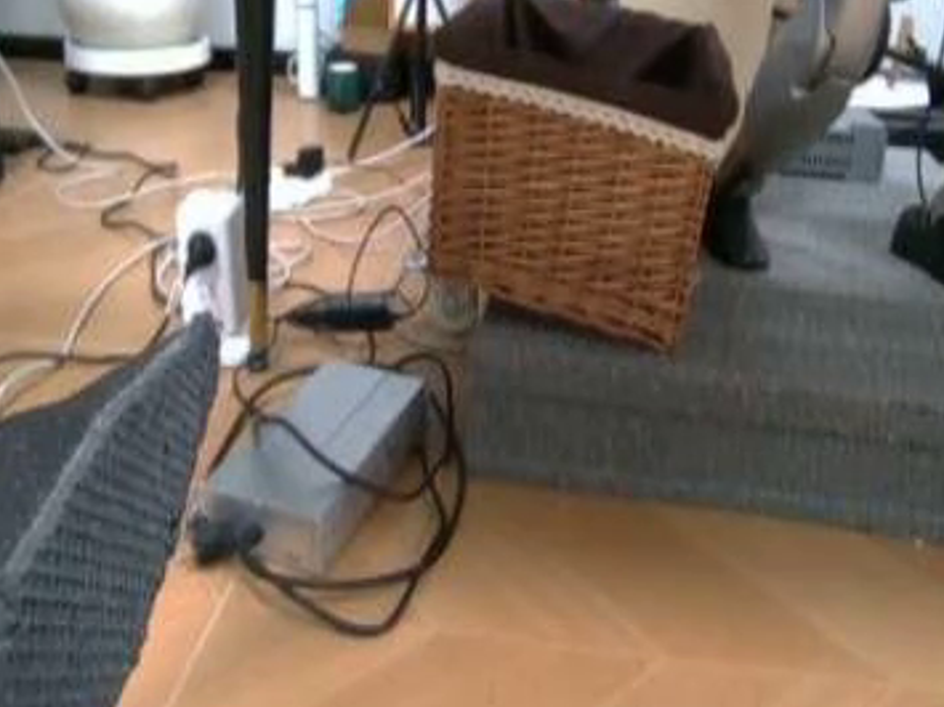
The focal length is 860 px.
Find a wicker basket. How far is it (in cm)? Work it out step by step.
Pixel: (583, 179)
Edges: (436, 123), (709, 194)
Apparent size = √((709 − 436)² + (194 − 123)²) = 282 px
Actual size ≈ 29.2 cm
Distance = focal length × actual size ÷ apparent size = 860 × 29.2 ÷ 282 = 89.0 cm
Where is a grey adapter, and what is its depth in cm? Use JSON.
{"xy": [352, 415], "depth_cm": 94.0}
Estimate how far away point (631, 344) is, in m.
0.95
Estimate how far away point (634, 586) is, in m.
0.82
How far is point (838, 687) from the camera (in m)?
0.72
